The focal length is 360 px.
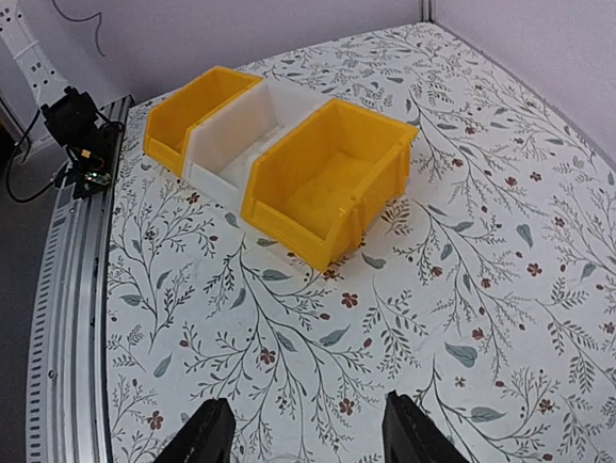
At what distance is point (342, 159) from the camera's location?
0.464 m

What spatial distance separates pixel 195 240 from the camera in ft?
1.403

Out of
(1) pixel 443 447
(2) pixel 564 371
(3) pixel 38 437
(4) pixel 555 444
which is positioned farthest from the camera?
(3) pixel 38 437

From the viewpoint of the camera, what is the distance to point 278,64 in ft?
2.195

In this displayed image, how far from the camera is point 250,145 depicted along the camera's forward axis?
1.682 ft

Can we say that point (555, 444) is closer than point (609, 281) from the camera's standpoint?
Yes

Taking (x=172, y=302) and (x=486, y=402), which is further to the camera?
(x=172, y=302)

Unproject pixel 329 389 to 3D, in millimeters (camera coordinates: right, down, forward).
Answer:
(20, 140, 300)

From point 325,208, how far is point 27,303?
445mm

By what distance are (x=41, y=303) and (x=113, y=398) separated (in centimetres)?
20.2

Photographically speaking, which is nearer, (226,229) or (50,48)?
(226,229)

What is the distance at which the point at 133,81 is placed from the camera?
2.290ft

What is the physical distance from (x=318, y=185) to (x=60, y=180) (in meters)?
0.495

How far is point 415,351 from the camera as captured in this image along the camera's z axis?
0.309m

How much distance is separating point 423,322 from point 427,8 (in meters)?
0.767

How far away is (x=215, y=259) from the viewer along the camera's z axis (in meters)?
0.406

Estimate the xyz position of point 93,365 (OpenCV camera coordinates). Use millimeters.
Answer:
(-242, 152, 343)

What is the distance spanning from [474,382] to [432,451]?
26.3 centimetres

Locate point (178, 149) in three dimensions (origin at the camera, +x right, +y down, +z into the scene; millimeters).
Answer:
(-204, -129, 539)

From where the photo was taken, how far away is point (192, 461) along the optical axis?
2.62 inches

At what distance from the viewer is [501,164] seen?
42.3cm

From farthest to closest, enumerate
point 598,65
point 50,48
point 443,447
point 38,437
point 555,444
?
point 50,48, point 598,65, point 38,437, point 555,444, point 443,447

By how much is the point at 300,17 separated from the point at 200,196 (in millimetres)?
497
